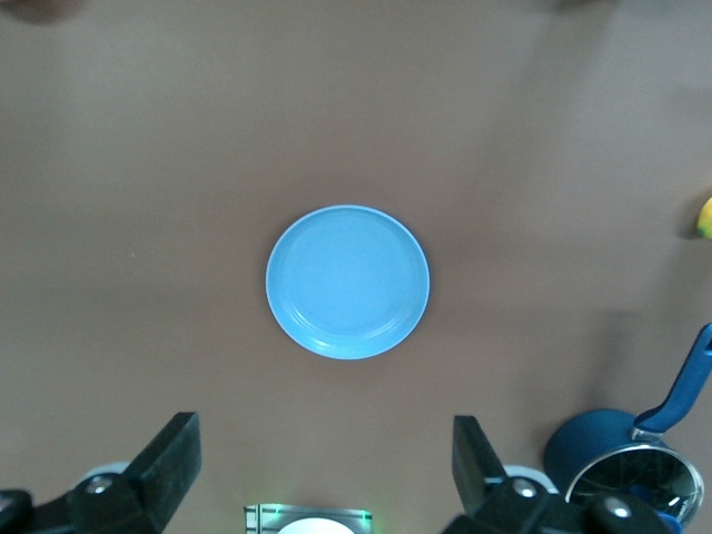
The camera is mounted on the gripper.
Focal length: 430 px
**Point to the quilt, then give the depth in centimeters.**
I'd need a view that shows the quilt, and this one doesn't.

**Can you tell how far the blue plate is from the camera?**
Seen from the camera, the blue plate lies at a depth of 54.2 centimeters.

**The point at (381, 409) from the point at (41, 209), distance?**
Measured in 3D, the distance from the point at (381, 409) to the point at (41, 209) is 50.6 centimeters.

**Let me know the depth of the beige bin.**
No beige bin in view, so I can't say.

